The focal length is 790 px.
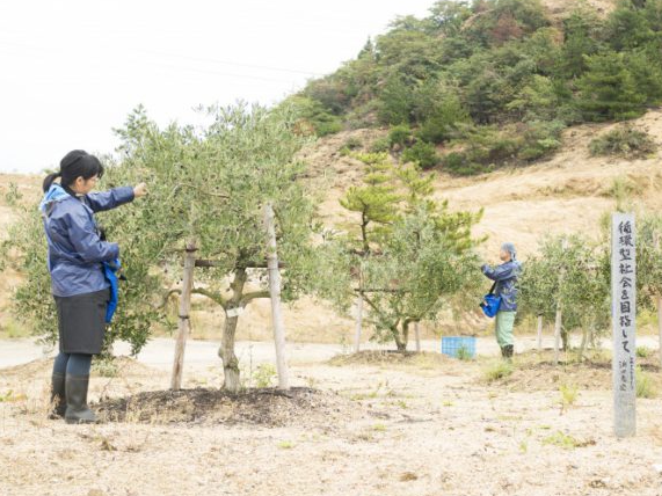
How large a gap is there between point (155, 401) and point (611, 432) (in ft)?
12.6

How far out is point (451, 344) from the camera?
16616 mm

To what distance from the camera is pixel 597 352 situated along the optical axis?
13.5 m

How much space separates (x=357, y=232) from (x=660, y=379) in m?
21.6

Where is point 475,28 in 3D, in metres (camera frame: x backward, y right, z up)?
(-61.14, 11.22, 17.02)

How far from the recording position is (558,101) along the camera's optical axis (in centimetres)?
4613

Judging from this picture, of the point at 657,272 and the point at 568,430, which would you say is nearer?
the point at 568,430

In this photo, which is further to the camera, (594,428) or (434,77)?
(434,77)

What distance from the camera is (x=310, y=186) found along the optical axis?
7.63 meters

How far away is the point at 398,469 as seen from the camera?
16.1 ft

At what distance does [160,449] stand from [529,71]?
1891 inches

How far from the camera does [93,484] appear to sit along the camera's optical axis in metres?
4.66

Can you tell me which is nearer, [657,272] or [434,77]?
[657,272]

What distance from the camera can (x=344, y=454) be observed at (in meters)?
5.37

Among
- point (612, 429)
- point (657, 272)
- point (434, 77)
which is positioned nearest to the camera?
point (612, 429)

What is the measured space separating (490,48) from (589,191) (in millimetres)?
25121

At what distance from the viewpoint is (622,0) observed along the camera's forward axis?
54626 millimetres

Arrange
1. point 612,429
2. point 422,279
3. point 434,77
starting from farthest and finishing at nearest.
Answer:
1. point 434,77
2. point 422,279
3. point 612,429

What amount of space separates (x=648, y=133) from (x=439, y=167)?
11.6 metres

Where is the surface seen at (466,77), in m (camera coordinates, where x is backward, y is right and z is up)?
(-52.82, 9.08, 11.44)

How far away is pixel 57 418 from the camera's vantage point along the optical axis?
20.9ft

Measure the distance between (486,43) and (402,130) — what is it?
15072 millimetres

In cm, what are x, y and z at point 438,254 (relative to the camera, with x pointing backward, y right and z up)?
(-1451, 198, -12)
